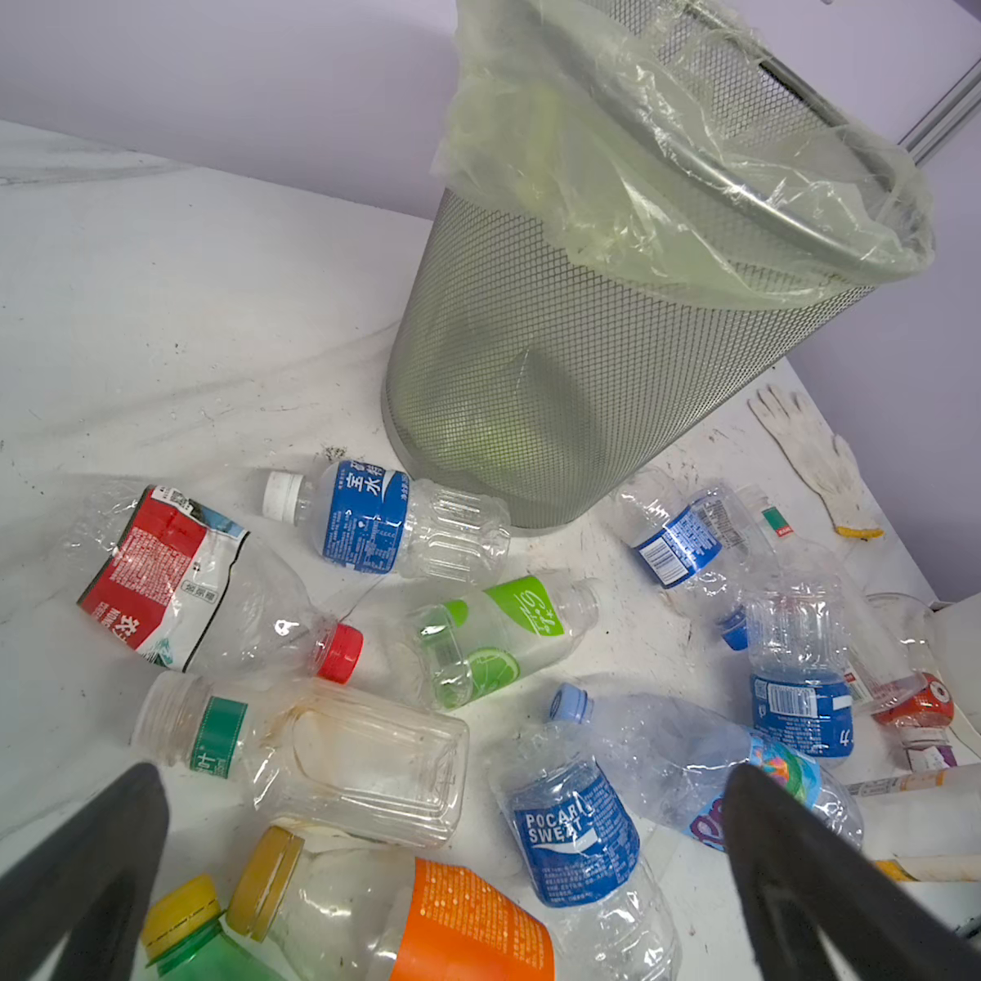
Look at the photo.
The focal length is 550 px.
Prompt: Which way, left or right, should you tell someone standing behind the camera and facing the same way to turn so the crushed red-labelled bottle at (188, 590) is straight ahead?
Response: Left.

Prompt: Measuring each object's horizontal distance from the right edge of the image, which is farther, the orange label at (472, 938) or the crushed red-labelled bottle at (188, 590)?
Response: The crushed red-labelled bottle.

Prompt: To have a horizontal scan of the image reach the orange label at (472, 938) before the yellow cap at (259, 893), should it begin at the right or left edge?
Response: Right.

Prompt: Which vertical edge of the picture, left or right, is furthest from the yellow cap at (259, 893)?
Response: Right.

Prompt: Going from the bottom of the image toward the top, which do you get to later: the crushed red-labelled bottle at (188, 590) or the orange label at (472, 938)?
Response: The crushed red-labelled bottle.

